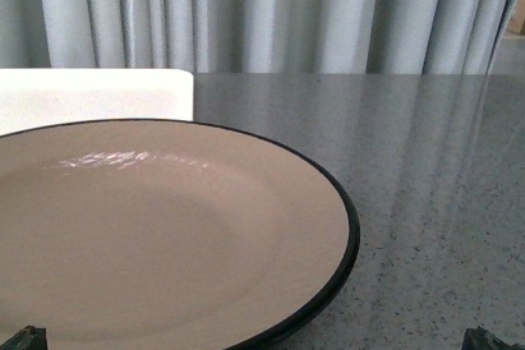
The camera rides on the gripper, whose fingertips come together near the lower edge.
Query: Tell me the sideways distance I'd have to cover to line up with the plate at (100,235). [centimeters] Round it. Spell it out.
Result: left: six centimetres
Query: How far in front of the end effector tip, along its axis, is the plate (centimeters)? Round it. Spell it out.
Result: sixteen centimetres
